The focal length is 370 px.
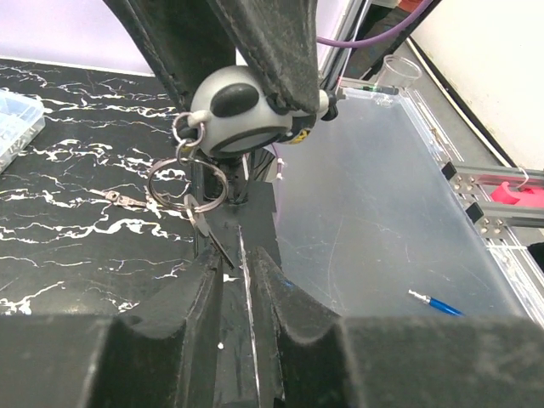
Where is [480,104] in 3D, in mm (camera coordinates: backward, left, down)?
(-2594, -1402, -668)

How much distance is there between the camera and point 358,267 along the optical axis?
55.9 centimetres

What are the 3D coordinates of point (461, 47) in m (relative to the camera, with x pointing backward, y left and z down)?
(-2.746, -1.355, -1.124)

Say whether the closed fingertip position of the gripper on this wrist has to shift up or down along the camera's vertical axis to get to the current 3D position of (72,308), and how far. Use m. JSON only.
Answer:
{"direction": "down", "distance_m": 0.100}

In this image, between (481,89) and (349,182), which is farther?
(481,89)

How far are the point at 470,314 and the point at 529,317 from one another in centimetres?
11.2

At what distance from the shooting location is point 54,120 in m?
0.579

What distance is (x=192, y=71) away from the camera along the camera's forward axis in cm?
10.2

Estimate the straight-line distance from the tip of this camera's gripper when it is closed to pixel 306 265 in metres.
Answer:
0.397

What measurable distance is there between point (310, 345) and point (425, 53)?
11.601 feet

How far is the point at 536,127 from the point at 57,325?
271.1cm

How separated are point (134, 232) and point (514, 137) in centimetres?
254.3

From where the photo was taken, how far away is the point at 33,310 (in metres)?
0.385

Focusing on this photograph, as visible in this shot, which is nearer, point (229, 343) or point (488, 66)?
point (229, 343)

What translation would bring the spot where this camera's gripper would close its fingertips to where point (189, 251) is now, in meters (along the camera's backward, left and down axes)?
(-0.345, 0.097, 0.045)

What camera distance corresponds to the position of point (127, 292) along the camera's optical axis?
430 mm

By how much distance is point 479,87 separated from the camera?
259.5 cm

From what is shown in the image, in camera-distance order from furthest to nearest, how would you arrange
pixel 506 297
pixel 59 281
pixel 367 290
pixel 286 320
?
pixel 506 297 > pixel 367 290 > pixel 59 281 > pixel 286 320

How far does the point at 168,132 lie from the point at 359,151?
377 millimetres

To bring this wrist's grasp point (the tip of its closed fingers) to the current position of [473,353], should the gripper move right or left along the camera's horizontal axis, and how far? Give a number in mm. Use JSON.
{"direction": "right", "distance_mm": 33}

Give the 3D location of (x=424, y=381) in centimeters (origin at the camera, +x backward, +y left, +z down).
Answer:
(-3.1, -1.3, 1.5)

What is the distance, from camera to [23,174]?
0.493 meters

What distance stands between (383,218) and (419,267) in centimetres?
9.8

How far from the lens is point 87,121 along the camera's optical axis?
59.7 centimetres

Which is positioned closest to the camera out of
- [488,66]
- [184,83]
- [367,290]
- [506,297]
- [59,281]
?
[184,83]

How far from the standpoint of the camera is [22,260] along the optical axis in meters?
0.416

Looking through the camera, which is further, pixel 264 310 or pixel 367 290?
pixel 367 290
